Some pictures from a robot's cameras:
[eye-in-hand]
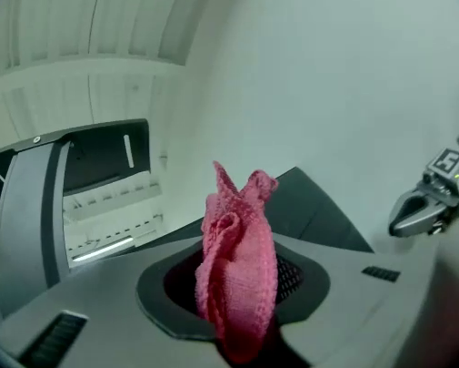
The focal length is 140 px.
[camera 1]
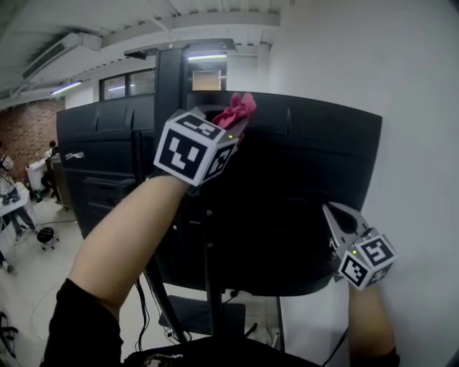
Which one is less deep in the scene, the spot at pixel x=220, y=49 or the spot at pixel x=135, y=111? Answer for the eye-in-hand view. the spot at pixel x=220, y=49
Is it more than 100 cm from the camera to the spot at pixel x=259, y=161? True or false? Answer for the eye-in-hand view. false
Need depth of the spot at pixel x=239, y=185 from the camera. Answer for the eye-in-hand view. around 72.6 cm
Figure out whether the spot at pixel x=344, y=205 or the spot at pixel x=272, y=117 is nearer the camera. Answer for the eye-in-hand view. the spot at pixel x=344, y=205
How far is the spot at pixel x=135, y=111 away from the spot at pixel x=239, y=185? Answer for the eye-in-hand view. around 109.2 cm
